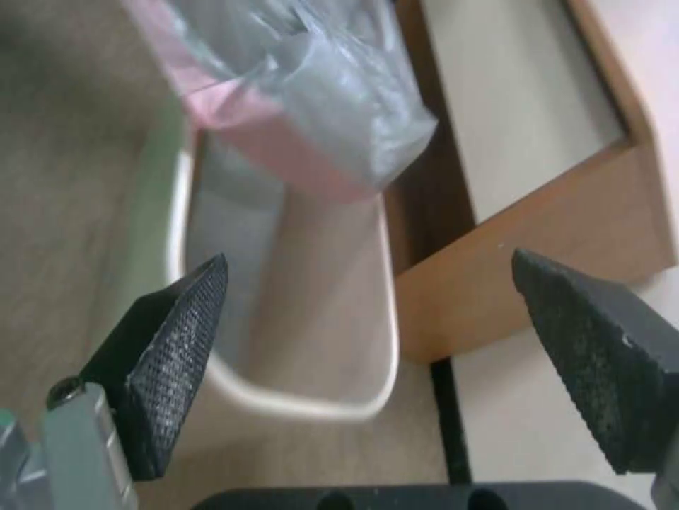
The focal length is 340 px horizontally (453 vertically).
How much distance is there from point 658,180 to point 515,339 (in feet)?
1.23

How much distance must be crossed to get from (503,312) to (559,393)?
0.16 metres

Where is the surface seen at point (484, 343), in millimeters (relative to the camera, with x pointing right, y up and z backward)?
(296, -140, -702)

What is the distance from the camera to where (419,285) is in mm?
495

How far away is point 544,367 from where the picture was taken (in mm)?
635

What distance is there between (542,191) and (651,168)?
100 mm

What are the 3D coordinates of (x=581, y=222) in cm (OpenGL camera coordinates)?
(28.1, 2.7, -39.8)

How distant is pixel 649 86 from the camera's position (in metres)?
0.60

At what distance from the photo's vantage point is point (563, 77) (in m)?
0.38

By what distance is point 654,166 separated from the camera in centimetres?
33.7

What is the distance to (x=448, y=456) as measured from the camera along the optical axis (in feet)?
2.42

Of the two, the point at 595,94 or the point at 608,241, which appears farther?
the point at 608,241

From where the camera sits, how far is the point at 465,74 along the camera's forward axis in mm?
477

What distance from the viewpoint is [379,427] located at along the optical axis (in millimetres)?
626

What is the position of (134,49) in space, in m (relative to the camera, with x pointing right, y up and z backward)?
(-0.287, 0.212, -0.473)

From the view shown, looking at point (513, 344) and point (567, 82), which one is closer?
point (567, 82)

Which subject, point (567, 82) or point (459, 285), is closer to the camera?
point (567, 82)

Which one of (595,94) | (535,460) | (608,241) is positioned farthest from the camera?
(535,460)

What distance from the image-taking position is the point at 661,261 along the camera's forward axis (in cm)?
49.6

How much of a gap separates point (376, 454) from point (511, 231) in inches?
14.86

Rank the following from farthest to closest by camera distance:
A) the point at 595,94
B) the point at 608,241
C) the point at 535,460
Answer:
the point at 535,460
the point at 608,241
the point at 595,94

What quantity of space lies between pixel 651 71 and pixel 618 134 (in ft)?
1.39

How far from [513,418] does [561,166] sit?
1.459ft
